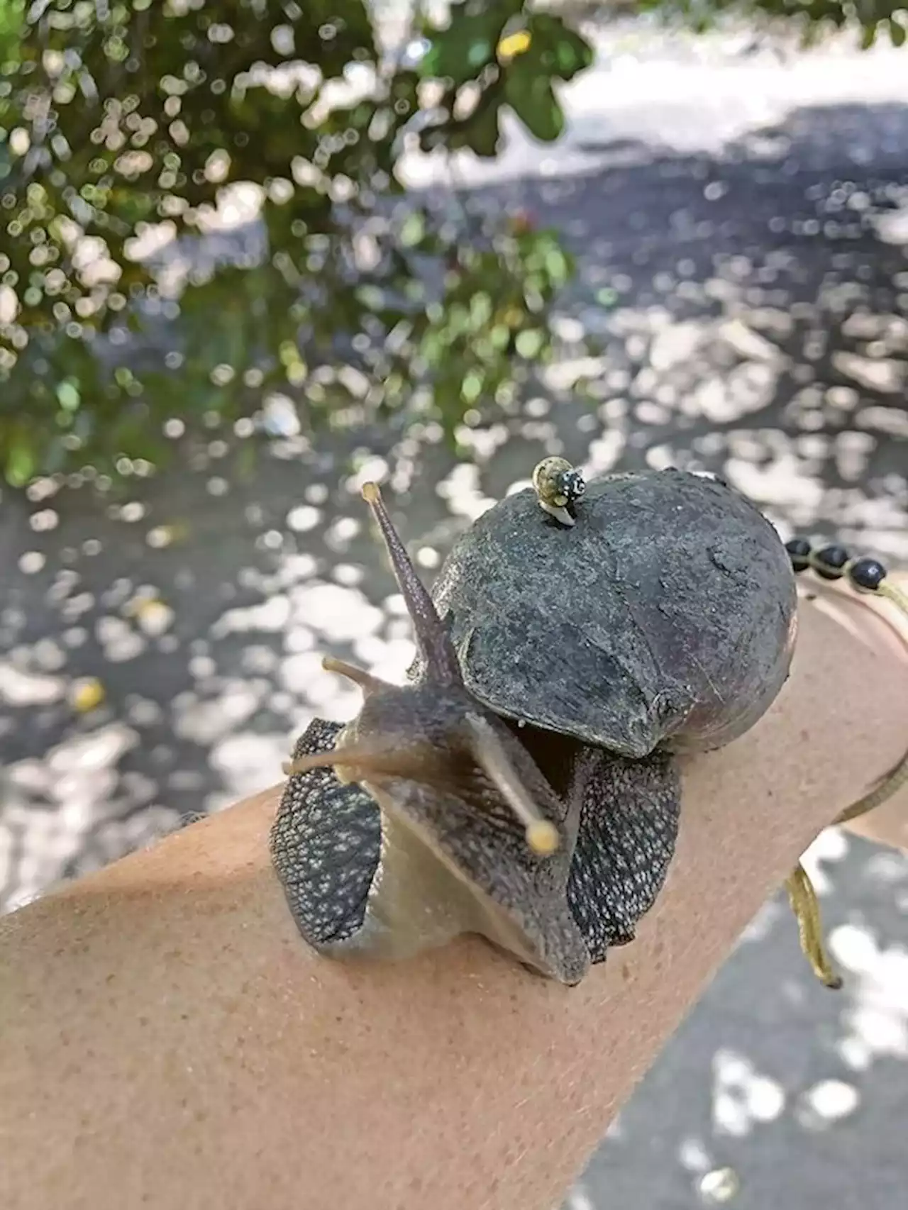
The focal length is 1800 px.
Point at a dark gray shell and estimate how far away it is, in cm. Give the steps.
Pixel: (625, 611)
Opposite edges: (436, 604), (792, 618)
Apparent size = √((792 - 436)² + (618 - 604)²) = 356 px
True size ≈ 5.5 cm
Distance from the camera = focal length × true size / apparent size = 1800 × 5.5 / 356 = 27.8 cm
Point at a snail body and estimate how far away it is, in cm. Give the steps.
Pixel: (536, 726)
Opposite edges: (322, 951), (747, 505)
Apparent size = √((747 - 322)² + (951 - 505)²) = 616 px
True size ≈ 9.3 cm
Distance from the camera = focal length × true size / apparent size = 1800 × 9.3 / 616 = 27.2 cm
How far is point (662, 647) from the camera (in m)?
0.28
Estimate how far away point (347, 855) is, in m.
0.27
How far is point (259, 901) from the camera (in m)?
0.28
